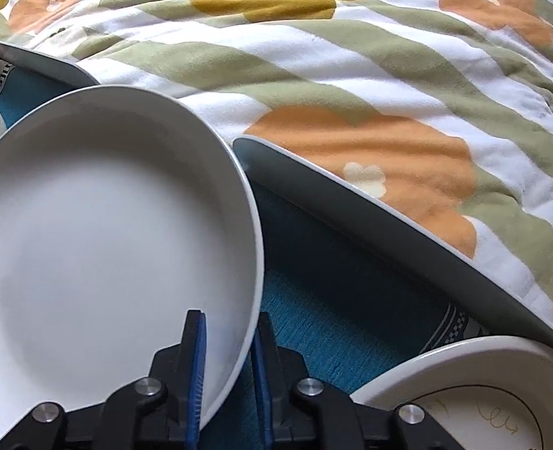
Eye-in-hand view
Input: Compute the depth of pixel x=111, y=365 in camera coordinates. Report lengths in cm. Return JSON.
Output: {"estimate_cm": 12.2}
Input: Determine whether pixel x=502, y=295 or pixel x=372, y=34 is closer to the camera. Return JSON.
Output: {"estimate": "pixel x=502, y=295"}
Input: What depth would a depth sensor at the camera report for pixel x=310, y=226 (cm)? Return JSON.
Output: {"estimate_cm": 15.1}
